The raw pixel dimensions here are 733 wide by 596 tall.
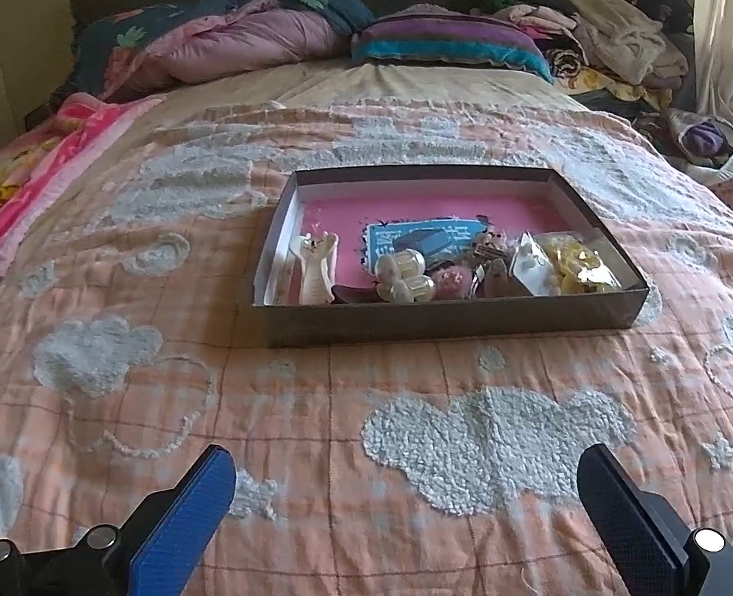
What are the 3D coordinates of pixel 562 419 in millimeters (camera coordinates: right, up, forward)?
(128, -79, 247)

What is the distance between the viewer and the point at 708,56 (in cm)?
112.4

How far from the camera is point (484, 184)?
0.46 m

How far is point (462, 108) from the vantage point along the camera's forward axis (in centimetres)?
73.5

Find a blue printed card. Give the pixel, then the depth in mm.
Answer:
(422,241), 339 mm

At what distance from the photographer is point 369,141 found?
0.60m

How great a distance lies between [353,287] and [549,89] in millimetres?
989

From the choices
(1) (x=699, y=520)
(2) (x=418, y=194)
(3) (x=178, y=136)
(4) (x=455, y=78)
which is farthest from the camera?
(4) (x=455, y=78)

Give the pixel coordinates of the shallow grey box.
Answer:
(445,313)

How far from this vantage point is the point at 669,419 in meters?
0.23

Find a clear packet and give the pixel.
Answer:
(530, 266)

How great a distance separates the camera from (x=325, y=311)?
27.7 cm

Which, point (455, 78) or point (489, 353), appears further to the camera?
point (455, 78)

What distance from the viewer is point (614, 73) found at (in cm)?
137.0

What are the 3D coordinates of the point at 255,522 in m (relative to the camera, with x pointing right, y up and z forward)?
(-0.065, -0.123, 0.205)

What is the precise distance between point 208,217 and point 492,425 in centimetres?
36.9

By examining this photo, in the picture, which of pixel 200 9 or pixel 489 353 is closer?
pixel 489 353

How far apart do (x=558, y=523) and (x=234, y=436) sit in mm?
201

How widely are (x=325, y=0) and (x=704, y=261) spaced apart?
50.83 inches

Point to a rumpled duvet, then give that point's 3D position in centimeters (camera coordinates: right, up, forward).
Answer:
(240,35), at (-41.0, 82.8, 110.0)

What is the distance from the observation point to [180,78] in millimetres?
1126

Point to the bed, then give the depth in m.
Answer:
(336, 419), 0.252 m
